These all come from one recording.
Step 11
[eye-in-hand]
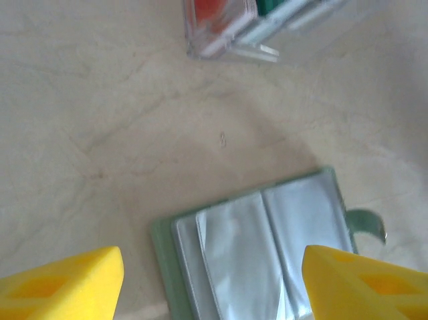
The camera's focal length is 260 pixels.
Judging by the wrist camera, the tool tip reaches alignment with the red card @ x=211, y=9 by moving up.
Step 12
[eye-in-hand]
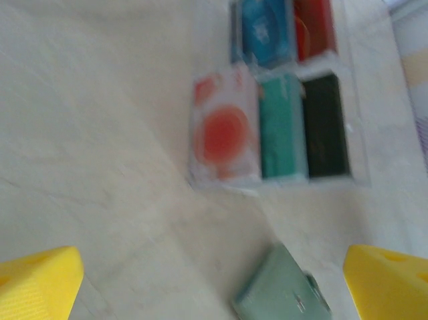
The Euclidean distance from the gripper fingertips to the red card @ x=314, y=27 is 21.0 centimeters.
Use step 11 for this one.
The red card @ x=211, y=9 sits 17.5 centimeters from the camera.
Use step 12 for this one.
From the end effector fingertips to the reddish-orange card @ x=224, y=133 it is 12.9 centimeters.
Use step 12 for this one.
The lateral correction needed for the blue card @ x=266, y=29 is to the right.
